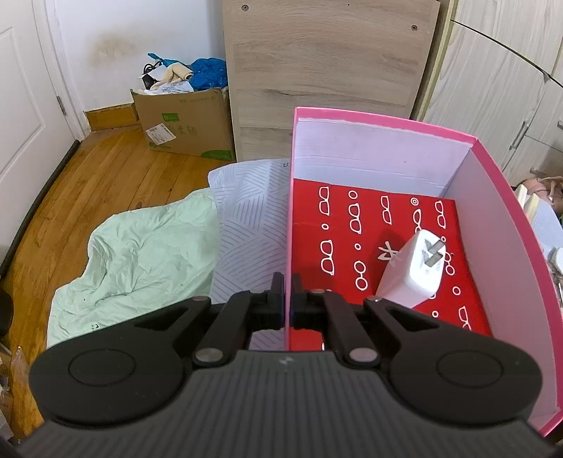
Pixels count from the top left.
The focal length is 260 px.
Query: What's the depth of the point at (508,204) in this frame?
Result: ~18.1cm
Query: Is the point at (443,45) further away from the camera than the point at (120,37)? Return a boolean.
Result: false
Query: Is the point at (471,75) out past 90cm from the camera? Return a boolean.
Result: false
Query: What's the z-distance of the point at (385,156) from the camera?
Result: ~25.2cm
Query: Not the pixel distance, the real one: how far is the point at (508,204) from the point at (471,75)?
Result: ~45.7cm
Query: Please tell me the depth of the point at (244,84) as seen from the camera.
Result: ~55.4cm
